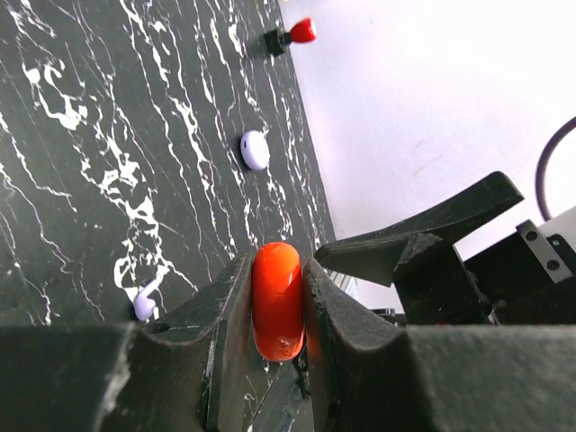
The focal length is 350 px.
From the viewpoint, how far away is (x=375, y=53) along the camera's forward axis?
668 mm

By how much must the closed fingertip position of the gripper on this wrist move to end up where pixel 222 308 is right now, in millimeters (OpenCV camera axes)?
(-13, 4, -61)

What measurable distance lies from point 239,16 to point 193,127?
0.240m

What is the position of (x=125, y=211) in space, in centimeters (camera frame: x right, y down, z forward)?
(-11.4, -0.5, 25.8)

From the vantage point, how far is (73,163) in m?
0.225

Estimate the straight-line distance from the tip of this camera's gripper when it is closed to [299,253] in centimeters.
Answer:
40.6

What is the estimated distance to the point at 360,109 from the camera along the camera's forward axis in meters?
0.706

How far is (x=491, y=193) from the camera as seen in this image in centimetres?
20.5

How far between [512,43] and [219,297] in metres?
0.711

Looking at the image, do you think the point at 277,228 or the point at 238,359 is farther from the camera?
the point at 277,228

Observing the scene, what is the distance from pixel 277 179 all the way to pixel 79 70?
315mm

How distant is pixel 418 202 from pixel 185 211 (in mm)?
541

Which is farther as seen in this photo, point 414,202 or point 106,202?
point 414,202

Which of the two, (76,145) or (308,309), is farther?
(76,145)

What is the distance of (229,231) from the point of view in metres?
0.382

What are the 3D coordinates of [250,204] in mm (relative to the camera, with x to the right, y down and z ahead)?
(-38, -17, 435)

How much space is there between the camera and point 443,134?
0.667 metres

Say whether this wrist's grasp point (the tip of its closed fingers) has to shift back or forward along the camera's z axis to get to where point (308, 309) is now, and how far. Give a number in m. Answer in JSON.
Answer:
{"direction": "back", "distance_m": 0.041}

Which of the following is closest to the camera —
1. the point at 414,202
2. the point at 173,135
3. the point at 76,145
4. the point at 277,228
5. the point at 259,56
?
the point at 76,145

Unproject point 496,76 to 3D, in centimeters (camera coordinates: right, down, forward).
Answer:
(37.5, -24.7, 60.9)

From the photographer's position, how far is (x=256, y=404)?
37.7 cm

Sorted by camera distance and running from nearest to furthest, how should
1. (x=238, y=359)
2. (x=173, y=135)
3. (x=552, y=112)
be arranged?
(x=238, y=359) → (x=173, y=135) → (x=552, y=112)

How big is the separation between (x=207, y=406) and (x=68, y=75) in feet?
0.810

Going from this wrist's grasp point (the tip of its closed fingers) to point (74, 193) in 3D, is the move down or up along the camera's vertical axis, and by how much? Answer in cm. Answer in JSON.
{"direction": "up", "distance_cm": 3.5}

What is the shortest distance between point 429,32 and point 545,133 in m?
0.268

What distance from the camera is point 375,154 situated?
2.364 ft

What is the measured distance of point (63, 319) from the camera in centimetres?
20.4
